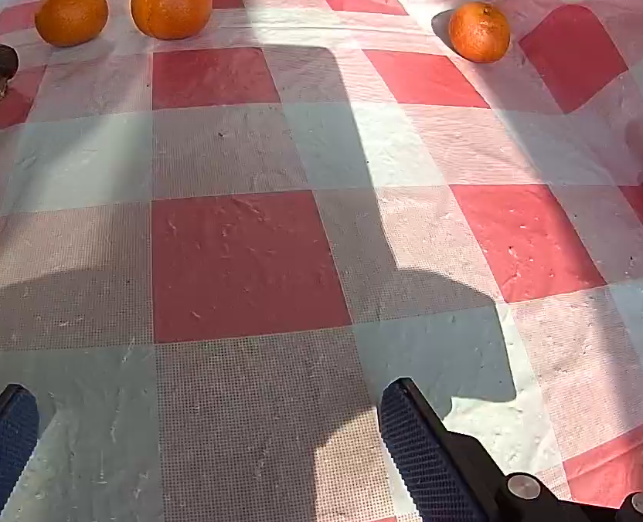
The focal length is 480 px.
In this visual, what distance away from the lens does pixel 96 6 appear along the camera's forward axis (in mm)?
209

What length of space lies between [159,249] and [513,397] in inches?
4.79

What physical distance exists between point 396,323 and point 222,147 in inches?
3.76

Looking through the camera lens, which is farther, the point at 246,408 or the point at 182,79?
the point at 182,79

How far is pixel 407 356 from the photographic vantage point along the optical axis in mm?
138

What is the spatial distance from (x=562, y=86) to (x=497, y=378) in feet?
0.657

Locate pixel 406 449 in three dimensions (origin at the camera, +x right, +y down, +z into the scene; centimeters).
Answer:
(2.1, 4.3, 10.4)

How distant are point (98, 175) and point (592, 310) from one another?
7.67 inches

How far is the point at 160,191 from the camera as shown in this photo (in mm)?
161

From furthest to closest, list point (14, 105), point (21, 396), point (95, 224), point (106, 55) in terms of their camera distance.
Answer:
1. point (106, 55)
2. point (14, 105)
3. point (95, 224)
4. point (21, 396)

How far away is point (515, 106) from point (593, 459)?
7.44 inches

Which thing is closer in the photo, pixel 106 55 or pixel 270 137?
pixel 270 137

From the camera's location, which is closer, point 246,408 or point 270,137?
point 246,408

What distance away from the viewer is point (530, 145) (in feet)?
0.730

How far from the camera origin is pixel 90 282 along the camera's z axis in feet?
0.438

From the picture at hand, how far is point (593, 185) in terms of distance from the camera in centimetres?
21.4

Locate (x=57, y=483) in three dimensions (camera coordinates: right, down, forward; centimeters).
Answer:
(-6.3, 5.7, 9.6)

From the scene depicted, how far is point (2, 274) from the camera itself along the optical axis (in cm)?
12.9

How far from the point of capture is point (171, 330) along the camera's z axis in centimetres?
12.9

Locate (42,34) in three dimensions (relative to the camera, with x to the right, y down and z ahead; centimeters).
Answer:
(-14.3, -12.6, 20.4)

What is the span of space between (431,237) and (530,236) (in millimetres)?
47

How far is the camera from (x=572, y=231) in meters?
0.188

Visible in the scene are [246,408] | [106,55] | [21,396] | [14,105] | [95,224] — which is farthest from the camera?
[106,55]
